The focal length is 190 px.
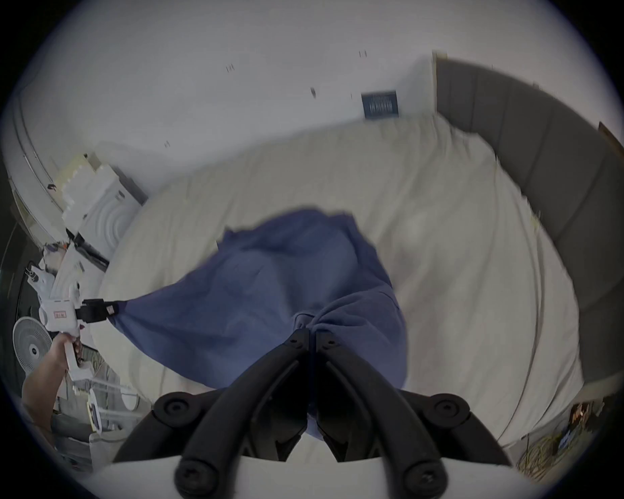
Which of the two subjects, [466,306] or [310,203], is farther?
[310,203]

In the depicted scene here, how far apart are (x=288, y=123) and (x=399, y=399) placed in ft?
3.541

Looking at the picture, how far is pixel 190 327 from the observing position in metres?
0.319

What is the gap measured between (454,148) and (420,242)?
0.372m

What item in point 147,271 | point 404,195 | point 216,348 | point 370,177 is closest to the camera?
point 216,348

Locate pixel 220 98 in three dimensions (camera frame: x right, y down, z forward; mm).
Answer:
(-475, -780, 710)

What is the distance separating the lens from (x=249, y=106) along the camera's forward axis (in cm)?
76.7

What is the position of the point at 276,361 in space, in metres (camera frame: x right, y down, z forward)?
(-0.015, 0.047, 0.071)

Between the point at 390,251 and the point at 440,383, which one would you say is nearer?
the point at 440,383

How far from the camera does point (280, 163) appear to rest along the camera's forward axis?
0.643m

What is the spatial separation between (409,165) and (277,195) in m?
0.373

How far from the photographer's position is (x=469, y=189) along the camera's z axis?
0.321 m

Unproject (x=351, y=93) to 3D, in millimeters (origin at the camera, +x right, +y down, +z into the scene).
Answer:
(186, -745, 699)

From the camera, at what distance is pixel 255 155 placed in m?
0.784

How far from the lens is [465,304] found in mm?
232

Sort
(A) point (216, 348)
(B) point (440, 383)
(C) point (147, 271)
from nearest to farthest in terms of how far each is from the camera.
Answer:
(B) point (440, 383), (A) point (216, 348), (C) point (147, 271)

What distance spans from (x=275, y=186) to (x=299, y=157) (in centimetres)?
16.6

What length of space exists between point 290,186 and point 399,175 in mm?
299

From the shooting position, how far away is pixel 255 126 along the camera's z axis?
0.863m

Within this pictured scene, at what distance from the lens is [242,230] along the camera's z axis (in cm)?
45.1

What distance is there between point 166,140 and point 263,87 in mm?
734

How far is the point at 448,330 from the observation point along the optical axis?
8.86 inches

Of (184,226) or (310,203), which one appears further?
(184,226)
